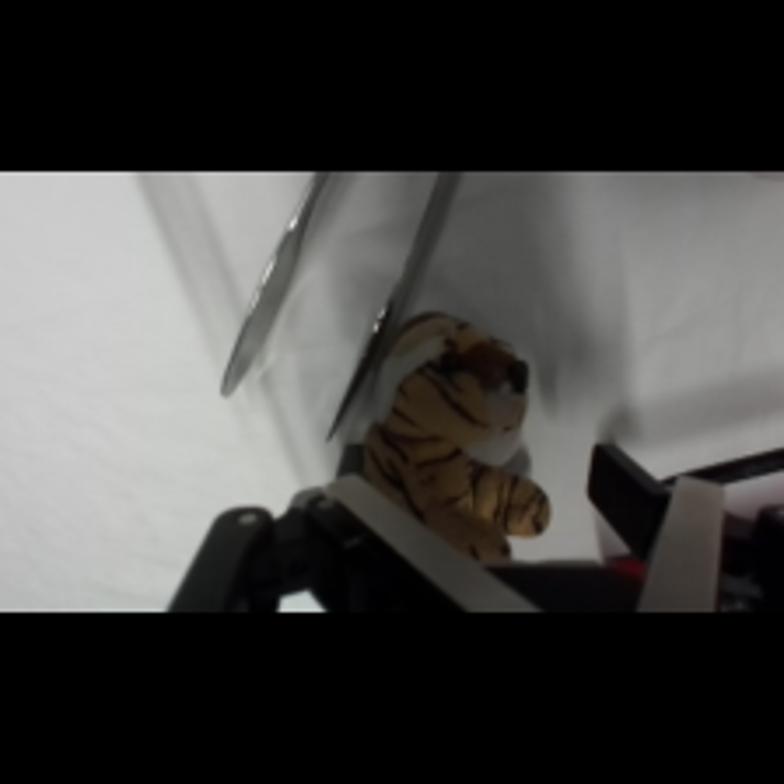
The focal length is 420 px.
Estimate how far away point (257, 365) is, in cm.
21.4
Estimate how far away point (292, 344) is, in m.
0.209
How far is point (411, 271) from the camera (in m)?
0.188
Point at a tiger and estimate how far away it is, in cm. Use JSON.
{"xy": [453, 397], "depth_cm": 15.5}
